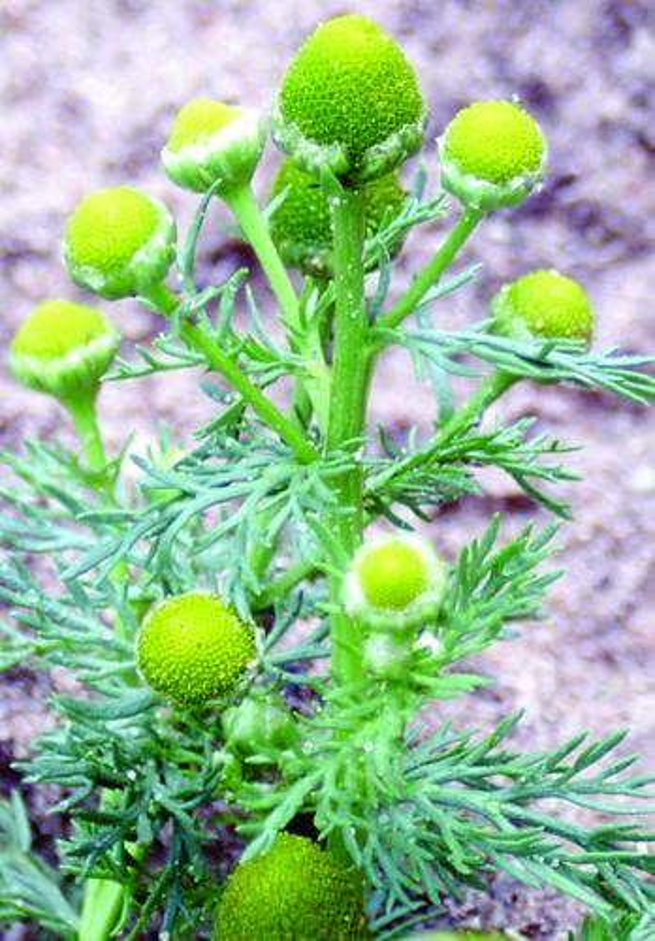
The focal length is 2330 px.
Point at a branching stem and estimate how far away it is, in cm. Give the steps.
Position in the image: (347, 413)
Edges: (343, 684), (351, 191)
Apparent size = √((351 - 343)² + (684 - 191)²) = 493 px
Real size ≈ 3.0 cm
Distance from the camera = focal length · real size / apparent size = 2330 · 3.0 / 493 = 14.2 cm
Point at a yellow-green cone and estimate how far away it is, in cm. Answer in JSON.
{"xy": [349, 102], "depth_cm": 12.9}
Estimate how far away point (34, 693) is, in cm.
17.4
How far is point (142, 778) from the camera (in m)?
0.149
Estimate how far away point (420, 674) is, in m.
0.136
